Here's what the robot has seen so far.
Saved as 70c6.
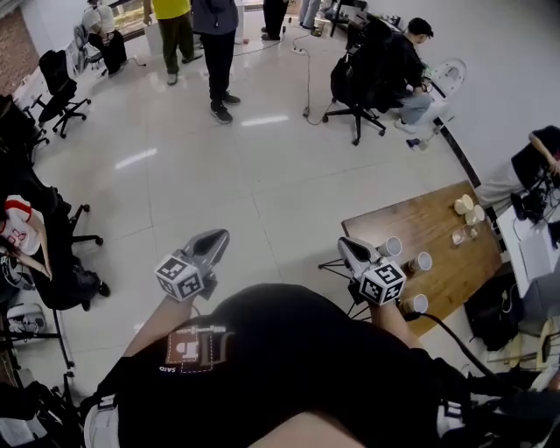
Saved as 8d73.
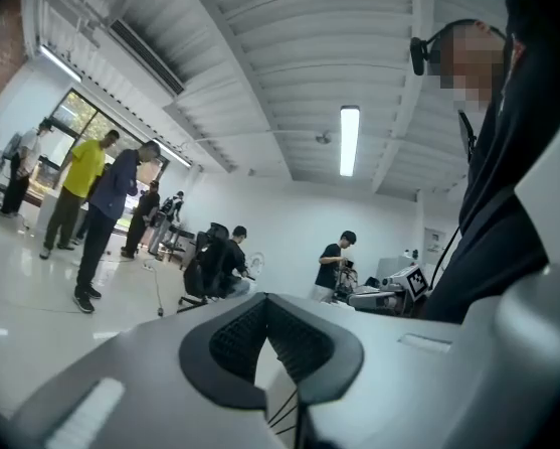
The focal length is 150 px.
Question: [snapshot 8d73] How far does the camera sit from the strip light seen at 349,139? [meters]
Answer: 1.49 m

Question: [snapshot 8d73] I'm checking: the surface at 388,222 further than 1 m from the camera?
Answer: yes

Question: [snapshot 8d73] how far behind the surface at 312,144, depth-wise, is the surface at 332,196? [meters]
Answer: 0.60 m

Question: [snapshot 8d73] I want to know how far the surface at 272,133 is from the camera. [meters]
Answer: 2.02 m

